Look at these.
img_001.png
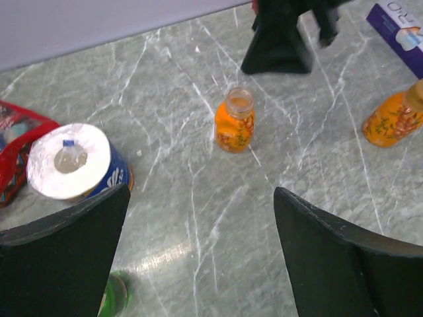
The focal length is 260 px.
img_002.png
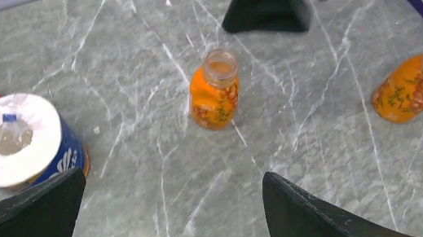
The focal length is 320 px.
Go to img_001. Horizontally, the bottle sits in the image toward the right.
